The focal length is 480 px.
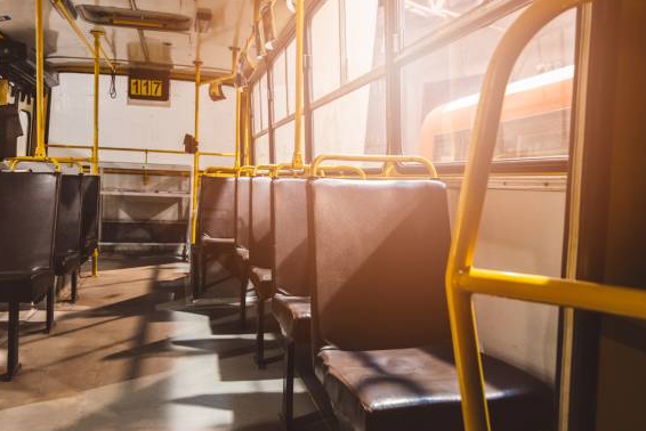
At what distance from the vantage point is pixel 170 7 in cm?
598

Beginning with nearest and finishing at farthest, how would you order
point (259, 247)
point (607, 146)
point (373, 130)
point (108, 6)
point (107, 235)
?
point (607, 146) < point (259, 247) < point (373, 130) < point (108, 6) < point (107, 235)

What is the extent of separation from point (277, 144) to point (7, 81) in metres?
4.34

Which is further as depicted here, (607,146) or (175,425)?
(175,425)

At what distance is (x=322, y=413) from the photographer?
218cm

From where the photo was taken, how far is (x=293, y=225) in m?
2.45

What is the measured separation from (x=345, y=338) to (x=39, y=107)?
10.3 ft

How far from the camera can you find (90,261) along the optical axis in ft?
22.2

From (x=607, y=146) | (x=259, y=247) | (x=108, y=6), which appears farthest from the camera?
(x=108, y=6)

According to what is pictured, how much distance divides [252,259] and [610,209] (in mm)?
2613

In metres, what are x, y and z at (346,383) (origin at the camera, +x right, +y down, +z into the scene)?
(0.06, 0.46, 1.30)

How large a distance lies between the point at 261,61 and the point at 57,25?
2.87 metres

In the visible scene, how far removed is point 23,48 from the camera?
7205 millimetres

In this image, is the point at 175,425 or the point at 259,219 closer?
the point at 175,425

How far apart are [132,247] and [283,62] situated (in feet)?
12.2

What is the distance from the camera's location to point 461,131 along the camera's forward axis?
251cm

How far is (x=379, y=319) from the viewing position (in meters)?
1.67

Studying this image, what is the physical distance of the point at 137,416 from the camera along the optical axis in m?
2.15

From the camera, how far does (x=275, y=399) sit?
2355 millimetres

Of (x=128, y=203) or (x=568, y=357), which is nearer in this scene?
(x=568, y=357)

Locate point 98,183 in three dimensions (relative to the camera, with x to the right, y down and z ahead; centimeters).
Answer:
(-220, -32, 471)

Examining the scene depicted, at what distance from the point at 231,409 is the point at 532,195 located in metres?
1.61

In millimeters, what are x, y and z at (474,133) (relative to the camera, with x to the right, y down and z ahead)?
(216, -117, 685)
